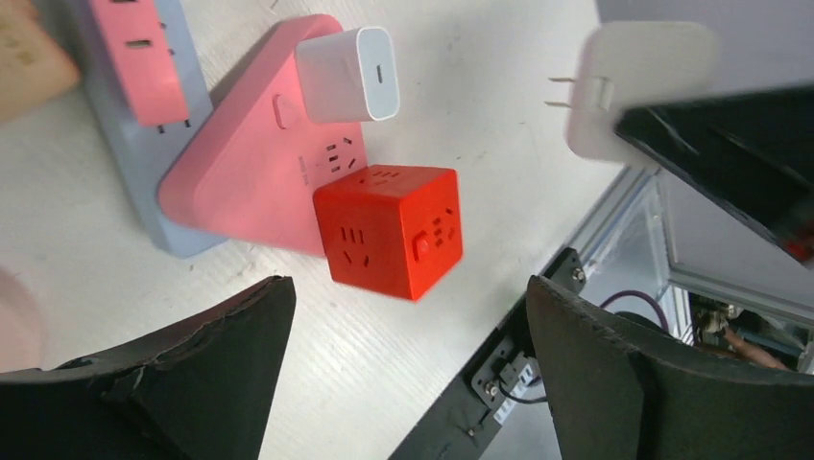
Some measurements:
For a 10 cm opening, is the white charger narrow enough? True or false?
true

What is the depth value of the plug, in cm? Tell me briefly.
Relative to the camera, the plug sits at a depth of 19.4 cm.

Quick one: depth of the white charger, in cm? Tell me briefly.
The camera sees the white charger at a depth of 19.8 cm.

